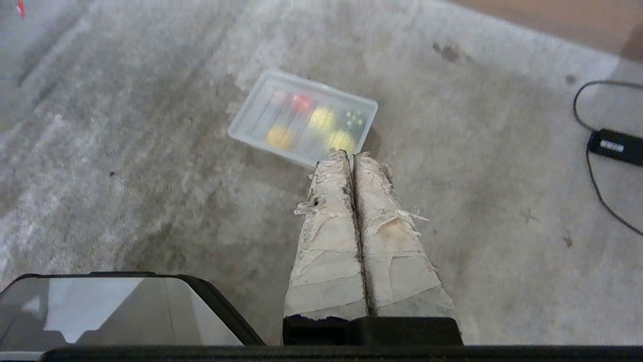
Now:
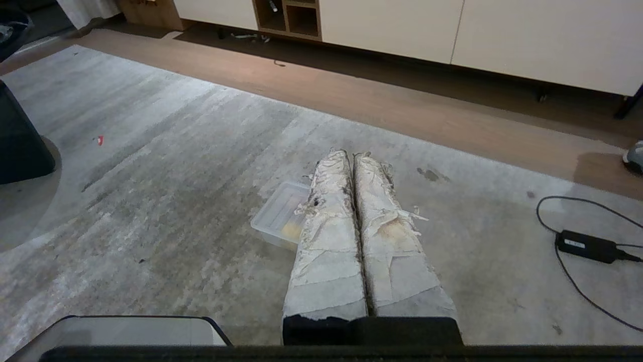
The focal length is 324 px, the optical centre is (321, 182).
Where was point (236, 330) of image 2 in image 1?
[227, 247]
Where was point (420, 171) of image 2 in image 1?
[437, 48]
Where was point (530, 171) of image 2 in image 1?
[576, 46]
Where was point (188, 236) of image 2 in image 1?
[159, 141]
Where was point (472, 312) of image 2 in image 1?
[480, 225]
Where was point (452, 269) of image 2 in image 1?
[463, 177]
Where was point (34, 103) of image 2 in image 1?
out of view
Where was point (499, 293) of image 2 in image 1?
[512, 203]
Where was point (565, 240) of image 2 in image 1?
[602, 142]
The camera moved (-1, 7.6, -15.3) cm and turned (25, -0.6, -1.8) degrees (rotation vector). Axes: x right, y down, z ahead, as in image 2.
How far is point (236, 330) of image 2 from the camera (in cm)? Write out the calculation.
Same point in image 1: (227, 247)
Lens distortion: small
Without the rotation = (227, 247) rotated by (-25, 0.6, 1.8) degrees = (206, 416)
Shift in y = 416 - 330 = 86 px
Pixels from centre = 416 - 182 = 234 px
Depth = (focal length * move down - pixels from centre * move ahead) / shift = (324 * 7.6 - 234 * (-15.3)) / 86 = (2462.4 - (-3580.2)) / 86 = 6042.6 / 86 = 70.3 cm
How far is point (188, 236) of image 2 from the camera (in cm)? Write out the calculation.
Same point in image 1: (159, 141)
Lens distortion: small
Without the rotation = (159, 141) rotated by (-25, 0.6, 1.8) degrees = (156, 280)
Shift in y = 280 - 236 = 44 px
Pixels from centre = 280 - 182 = 98 px
Depth = (focal length * move down - pixels from centre * move ahead) / shift = (324 * 7.6 - 98 * (-15.3)) / 44 = (2462.4 - (-1499.4)) / 44 = 3961.8 / 44 = 90.0 cm
